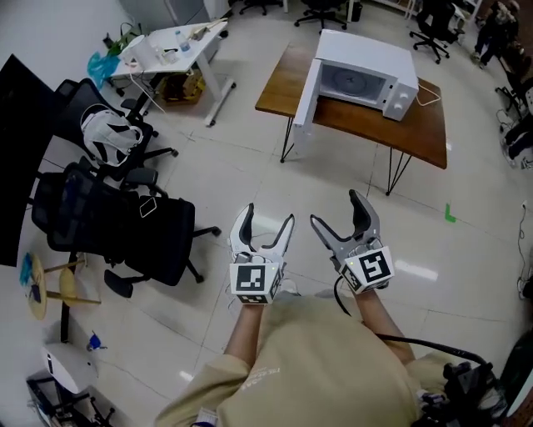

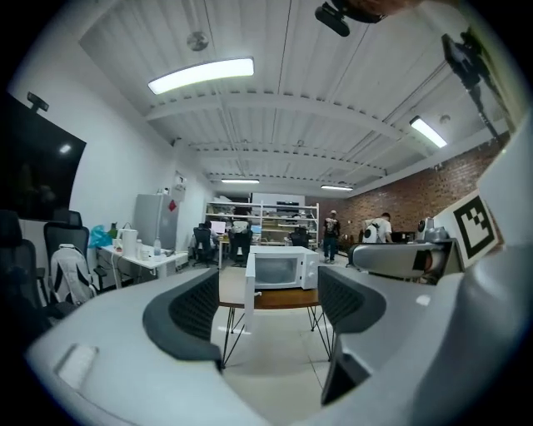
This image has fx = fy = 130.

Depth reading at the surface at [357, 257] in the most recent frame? Approximately 0.176 m
